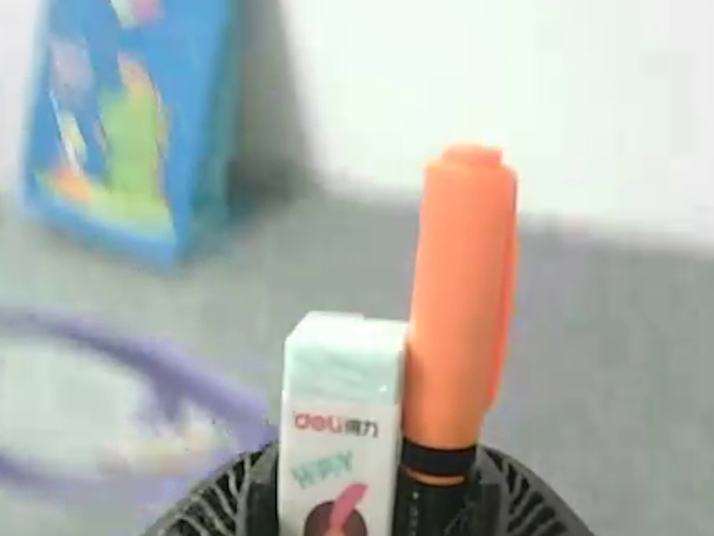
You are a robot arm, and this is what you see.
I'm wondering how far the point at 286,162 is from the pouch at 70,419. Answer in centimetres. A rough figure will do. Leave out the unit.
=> 30
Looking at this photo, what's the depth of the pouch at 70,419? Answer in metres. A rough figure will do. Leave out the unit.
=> 0.47
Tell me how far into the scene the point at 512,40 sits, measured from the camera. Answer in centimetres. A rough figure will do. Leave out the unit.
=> 50
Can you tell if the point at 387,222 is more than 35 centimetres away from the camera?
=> yes
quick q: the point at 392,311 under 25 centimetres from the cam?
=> no
